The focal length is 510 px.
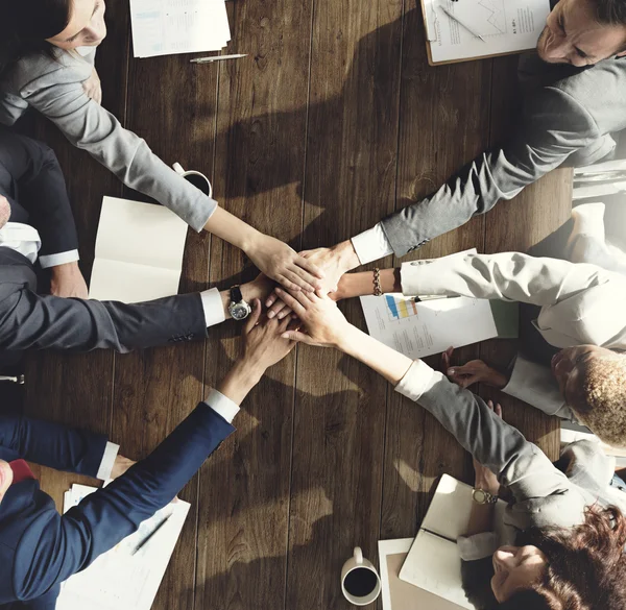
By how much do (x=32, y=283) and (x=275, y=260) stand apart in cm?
75

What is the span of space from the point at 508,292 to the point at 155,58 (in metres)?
1.38

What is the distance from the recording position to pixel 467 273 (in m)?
1.48

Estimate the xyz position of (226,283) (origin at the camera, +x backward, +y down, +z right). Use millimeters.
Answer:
(-1712, -74, -292)

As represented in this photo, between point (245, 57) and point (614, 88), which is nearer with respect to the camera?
point (614, 88)

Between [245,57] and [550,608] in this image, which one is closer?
[550,608]

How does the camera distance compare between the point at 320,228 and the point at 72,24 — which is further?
the point at 320,228

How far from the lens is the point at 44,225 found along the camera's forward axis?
1.64 metres

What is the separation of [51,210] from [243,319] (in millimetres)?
713

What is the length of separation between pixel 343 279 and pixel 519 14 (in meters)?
0.98

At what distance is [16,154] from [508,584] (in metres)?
1.97

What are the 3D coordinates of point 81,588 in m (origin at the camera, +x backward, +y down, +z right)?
(-1.74, 0.98, -0.80)

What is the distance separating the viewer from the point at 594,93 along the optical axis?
4.51 feet

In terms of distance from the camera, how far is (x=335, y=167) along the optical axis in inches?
66.0

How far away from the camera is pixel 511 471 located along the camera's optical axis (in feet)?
4.85

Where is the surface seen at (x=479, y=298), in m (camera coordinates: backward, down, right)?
(-1.59, -0.02, 0.52)

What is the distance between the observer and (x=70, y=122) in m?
1.48

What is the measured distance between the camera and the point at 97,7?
1.31m

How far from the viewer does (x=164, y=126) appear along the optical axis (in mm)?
1719

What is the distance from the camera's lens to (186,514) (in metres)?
1.73

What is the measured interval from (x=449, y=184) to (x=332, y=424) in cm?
87
